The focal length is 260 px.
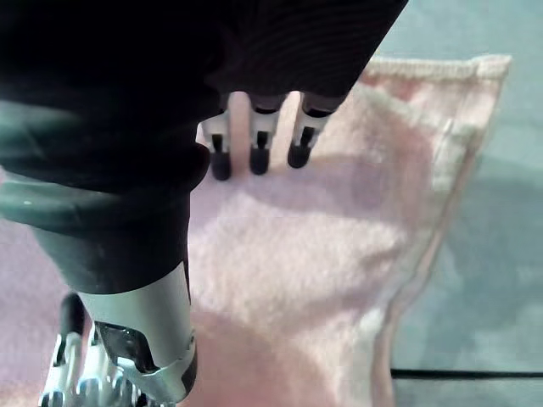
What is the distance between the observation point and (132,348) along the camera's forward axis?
0.087 meters

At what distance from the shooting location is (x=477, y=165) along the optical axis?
21.3 cm

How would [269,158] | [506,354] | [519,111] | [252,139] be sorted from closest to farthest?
1. [252,139]
2. [269,158]
3. [519,111]
4. [506,354]

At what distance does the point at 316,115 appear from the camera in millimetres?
124

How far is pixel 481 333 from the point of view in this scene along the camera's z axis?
24.5 centimetres

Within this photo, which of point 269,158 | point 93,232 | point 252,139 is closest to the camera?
point 93,232

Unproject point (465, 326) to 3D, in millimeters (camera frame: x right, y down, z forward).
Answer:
(191, 109, 242)

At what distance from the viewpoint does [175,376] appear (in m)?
0.092

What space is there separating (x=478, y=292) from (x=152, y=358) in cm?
28.1

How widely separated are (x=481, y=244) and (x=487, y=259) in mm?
16

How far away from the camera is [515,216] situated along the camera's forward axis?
22.5 cm

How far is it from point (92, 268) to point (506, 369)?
38.1 cm

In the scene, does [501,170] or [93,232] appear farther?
[501,170]

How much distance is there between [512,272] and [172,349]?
300mm

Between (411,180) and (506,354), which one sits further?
(506,354)

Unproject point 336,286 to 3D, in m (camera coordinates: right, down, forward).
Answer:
(0.055, 0.057, 0.196)

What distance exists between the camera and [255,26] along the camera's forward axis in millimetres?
60

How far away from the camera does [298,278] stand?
0.186 meters

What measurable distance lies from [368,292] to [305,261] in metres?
0.066

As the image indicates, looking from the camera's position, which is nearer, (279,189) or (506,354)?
(279,189)

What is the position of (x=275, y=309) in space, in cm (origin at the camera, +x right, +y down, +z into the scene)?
(0.7, 7.0, 18.2)

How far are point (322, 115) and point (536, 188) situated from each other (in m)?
0.234

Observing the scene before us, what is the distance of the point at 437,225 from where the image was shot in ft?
0.729
